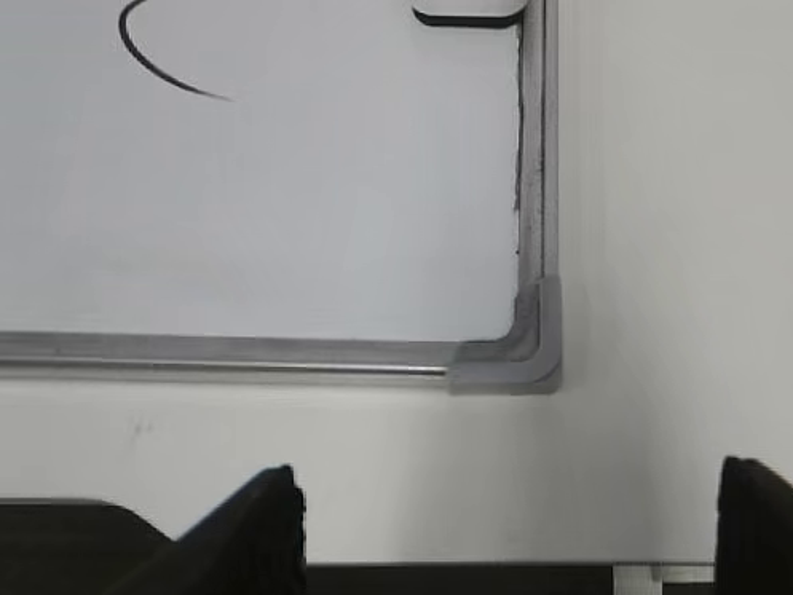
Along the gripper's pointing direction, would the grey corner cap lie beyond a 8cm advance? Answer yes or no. yes
